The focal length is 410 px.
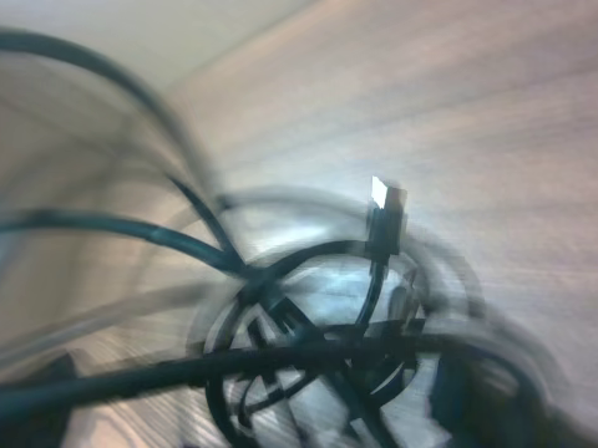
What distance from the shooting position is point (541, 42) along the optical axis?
0.33 metres

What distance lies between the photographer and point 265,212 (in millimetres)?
474

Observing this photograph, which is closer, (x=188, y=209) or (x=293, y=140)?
(x=293, y=140)

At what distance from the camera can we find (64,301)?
2.696 ft

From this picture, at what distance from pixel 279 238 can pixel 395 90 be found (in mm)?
191

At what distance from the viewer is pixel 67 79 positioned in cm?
84.3

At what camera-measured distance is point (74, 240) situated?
845mm

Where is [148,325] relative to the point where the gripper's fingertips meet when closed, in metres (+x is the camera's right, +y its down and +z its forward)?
(-0.205, 0.110, 0.464)

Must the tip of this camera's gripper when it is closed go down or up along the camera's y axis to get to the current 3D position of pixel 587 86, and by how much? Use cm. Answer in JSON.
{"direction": "up", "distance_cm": 12.9}

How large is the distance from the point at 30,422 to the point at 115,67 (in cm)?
85.6

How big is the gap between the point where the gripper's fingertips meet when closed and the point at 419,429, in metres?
0.23

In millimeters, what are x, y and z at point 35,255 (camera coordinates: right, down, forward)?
(-548, 66, 788)

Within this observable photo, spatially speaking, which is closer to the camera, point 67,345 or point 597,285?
point 597,285

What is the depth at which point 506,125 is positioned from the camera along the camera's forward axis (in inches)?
12.66

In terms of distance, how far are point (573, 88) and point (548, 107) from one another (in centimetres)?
1.8

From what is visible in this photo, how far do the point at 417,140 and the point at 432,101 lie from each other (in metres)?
0.04

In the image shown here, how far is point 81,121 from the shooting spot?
0.87m

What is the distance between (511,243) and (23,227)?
86.1 cm

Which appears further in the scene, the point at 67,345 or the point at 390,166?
the point at 67,345

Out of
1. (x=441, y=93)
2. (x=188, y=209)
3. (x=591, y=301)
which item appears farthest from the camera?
(x=188, y=209)

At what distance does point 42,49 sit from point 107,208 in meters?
0.34

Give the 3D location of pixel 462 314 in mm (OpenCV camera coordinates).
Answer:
(113, 63, 293)

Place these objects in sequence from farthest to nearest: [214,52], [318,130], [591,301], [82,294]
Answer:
1. [82,294]
2. [214,52]
3. [318,130]
4. [591,301]

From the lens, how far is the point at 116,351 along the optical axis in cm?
59.7

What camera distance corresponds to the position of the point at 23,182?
78.3 cm

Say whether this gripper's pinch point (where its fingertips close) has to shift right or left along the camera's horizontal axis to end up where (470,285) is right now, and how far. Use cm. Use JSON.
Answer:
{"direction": "right", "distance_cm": 12.9}

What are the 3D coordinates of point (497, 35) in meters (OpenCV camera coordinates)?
(0.166, -0.159, 0.354)
